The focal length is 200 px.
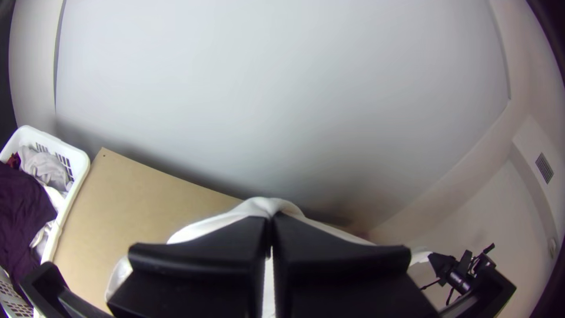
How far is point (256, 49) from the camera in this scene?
0.442 metres

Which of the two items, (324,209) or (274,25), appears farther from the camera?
(324,209)

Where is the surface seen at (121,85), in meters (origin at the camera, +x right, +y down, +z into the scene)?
(-0.447, -0.237, 0.467)

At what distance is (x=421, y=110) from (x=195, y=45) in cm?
75.2

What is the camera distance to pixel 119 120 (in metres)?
0.547

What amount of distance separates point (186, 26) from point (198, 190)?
464mm

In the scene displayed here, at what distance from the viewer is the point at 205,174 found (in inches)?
29.08

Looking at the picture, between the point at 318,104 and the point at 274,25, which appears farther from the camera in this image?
the point at 318,104

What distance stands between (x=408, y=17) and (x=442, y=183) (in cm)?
104.3

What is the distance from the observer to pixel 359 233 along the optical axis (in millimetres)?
1220

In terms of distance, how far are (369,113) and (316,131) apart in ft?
0.602

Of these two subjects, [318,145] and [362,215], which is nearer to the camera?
[318,145]

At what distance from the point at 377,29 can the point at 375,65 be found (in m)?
0.107

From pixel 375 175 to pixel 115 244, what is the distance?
945 mm

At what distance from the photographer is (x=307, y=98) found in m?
0.542

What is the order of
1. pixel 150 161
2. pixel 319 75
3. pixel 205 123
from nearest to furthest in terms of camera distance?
pixel 319 75 → pixel 205 123 → pixel 150 161

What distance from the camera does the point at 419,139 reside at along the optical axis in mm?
661

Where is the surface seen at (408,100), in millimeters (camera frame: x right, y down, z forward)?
(465, -208, 535)

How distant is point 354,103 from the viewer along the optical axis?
0.551m

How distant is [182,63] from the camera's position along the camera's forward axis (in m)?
0.452

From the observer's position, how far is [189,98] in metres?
0.524

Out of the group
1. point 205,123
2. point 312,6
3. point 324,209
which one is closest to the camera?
point 312,6

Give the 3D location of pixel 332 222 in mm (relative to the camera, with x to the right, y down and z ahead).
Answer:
(360, 333, 1059)
